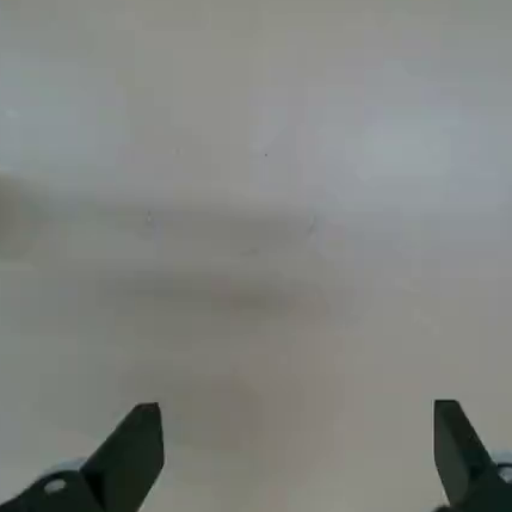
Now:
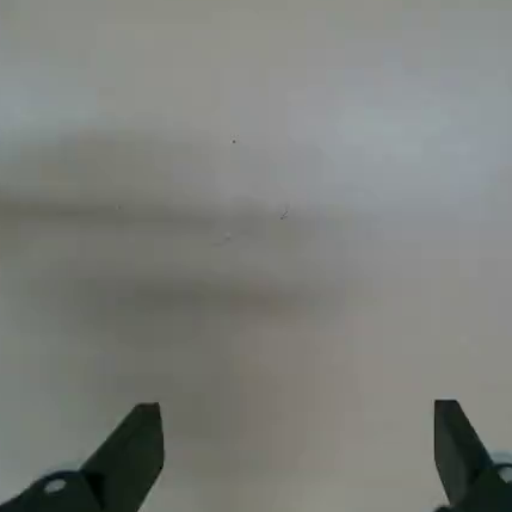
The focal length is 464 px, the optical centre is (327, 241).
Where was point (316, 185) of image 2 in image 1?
[343, 201]
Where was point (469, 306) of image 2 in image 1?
[485, 327]
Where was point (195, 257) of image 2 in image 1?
[218, 264]
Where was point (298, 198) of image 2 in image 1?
[325, 212]
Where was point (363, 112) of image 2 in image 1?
[393, 132]
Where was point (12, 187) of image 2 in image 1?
[42, 185]
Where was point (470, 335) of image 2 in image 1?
[484, 356]
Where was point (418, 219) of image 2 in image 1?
[440, 239]
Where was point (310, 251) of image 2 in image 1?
[333, 265]
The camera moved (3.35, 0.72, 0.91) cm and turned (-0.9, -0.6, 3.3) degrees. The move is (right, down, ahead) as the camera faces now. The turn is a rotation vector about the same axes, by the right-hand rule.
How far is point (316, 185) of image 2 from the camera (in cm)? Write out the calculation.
Match in image 1: (343, 201)
Lens distortion: small
Without the rotation = (343, 201) rotated by (0.9, 0.6, -3.3) degrees = (345, 193)
Shift in x = 345 − 316 = 29 px
Pixels from centre = 345 − 327 = 18 px
Depth = (focal length × move right − pixels from centre × move ahead) / shift = (464 × 3.35 − 18 × 0.91) / 29 = (1554.4 − 16.38) / 29 = 1538.02 / 29 = 53.0 cm
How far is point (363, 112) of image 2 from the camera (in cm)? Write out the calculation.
Match in image 1: (393, 132)
Lens distortion: small
Without the rotation = (393, 132) rotated by (0.9, 0.6, -3.3) degrees = (392, 120)
Shift in x = 392 − 363 = 29 px
Pixels from centre = 392 − 327 = 65 px
Depth = (focal length × move right − pixels from centre × move ahead) / shift = (464 × 3.35 − 65 × 0.91) / 29 = (1554.4 − 59.15) / 29 = 1495.25 / 29 = 51.6 cm
